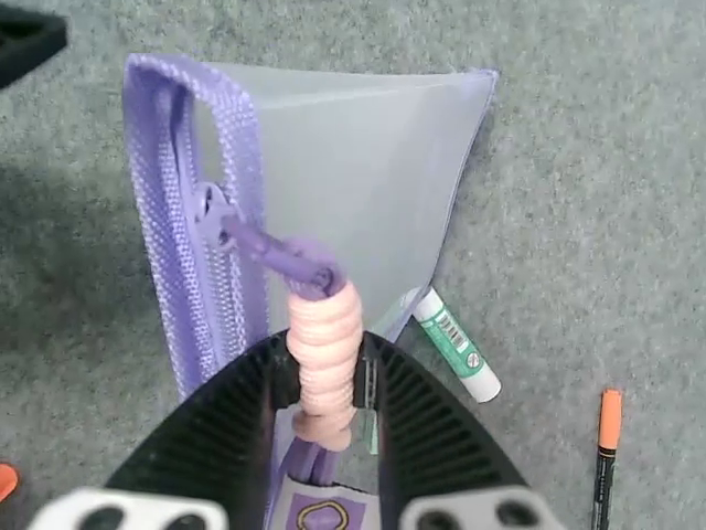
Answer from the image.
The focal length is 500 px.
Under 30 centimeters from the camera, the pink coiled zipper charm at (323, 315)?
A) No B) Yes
B
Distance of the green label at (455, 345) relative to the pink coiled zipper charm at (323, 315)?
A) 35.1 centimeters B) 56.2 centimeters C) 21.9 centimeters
C
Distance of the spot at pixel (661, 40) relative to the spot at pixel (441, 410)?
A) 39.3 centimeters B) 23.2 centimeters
A
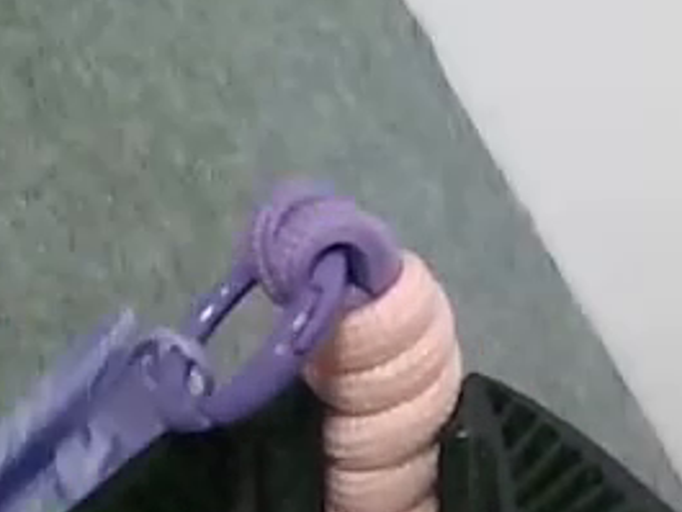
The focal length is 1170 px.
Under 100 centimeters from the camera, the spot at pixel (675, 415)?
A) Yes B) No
A
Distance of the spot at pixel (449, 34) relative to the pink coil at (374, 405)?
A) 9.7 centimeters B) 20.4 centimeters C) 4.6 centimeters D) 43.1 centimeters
D
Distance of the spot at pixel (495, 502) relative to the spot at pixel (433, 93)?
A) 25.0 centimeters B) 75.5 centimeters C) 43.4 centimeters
C
